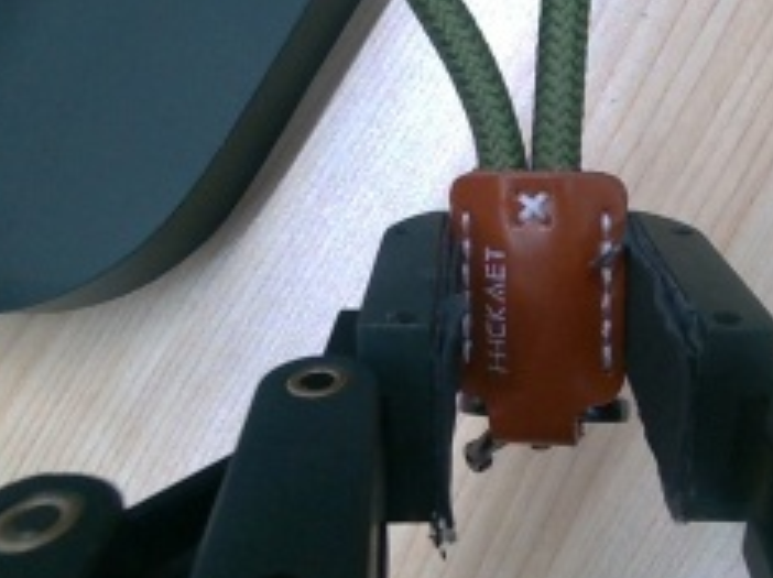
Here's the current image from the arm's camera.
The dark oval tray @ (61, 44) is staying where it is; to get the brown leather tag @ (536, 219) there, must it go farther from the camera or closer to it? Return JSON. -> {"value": "farther"}
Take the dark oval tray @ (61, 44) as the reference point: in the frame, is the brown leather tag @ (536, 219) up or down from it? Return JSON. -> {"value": "down"}
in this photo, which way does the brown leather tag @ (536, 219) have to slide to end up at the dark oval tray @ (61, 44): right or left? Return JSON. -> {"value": "left"}
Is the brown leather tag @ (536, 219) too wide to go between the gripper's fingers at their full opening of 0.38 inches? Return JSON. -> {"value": true}
